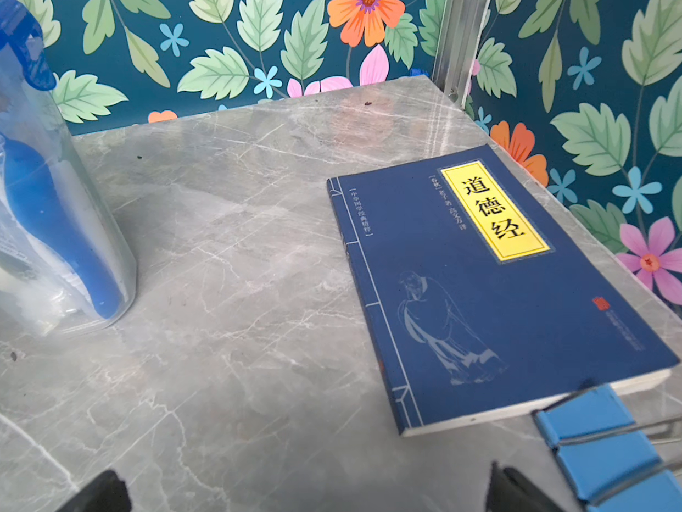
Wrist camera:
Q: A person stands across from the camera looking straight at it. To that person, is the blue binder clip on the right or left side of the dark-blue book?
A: left
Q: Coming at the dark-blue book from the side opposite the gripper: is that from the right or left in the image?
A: right
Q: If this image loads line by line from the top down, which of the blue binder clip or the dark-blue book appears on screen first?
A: the dark-blue book
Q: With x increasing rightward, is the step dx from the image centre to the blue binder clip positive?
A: yes
